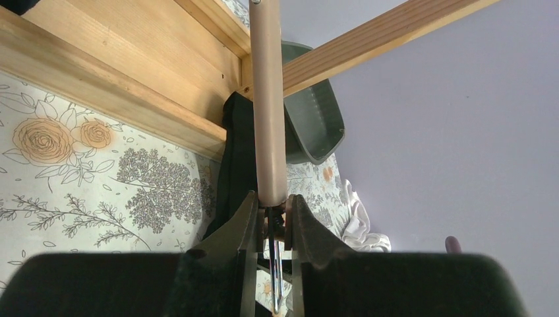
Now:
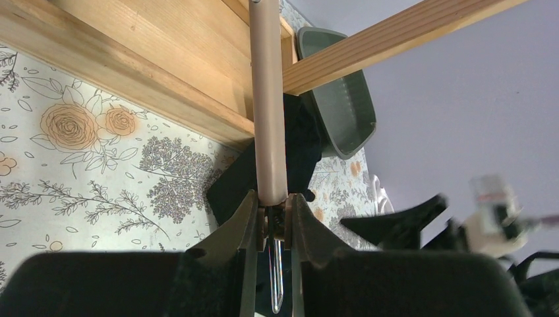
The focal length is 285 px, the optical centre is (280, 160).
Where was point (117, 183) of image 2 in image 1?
[94, 195]
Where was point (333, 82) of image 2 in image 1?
[301, 91]
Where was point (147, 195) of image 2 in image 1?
[126, 207]
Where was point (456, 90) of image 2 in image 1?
[415, 96]
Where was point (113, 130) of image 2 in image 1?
[88, 143]
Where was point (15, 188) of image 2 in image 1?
out of view
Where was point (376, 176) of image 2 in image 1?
[347, 181]
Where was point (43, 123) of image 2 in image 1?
[16, 138]
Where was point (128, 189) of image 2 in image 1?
[106, 201]
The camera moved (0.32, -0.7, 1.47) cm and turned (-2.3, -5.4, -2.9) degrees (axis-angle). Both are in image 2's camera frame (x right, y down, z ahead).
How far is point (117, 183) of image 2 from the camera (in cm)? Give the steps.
In image 1: (94, 195)
Lens distortion: small
Corrected for the turn = (94, 195) rotated by (2.3, 5.4, 2.9) degrees = (130, 174)
Disparity in x = 130 - 117 = 13 px
Pixels from centre = 130 - 280 = -150 px
Depth = (focal length × move right - pixels from centre × move ahead) / disparity = (285 × 0.32 - (-150) × 1.47) / 13 = (91.2 - (-220.5)) / 13 = 311.7 / 13 = 24.0 cm
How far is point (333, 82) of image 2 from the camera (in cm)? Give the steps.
In image 1: (301, 91)
Lens distortion: small
Corrected for the turn = (301, 91) rotated by (2.3, 5.4, 2.9) degrees = (333, 80)
Disparity in y = 80 - 82 = -2 px, too small to triangulate
Estimated depth ≈ 73.0 cm
